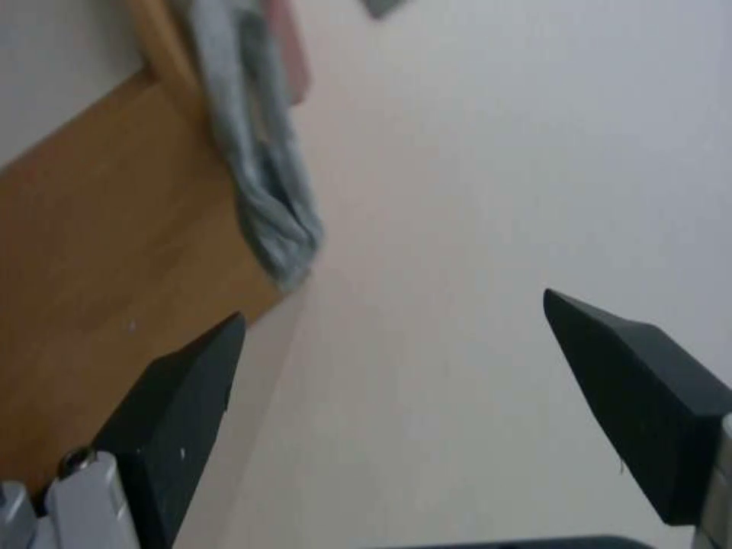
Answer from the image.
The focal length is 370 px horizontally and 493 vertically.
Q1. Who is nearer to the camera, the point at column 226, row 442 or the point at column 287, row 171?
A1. It looks like the point at column 287, row 171 is nearer.

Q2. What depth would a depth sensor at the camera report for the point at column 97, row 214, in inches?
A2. It's roughly 9.3 inches from the lens.

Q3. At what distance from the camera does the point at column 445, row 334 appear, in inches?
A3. Maybe 17.9 inches.

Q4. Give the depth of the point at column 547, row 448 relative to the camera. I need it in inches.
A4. Approximately 16.0 inches.

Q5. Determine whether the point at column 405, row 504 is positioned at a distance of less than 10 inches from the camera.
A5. No

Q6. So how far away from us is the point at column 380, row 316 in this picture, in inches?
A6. About 18.7 inches.

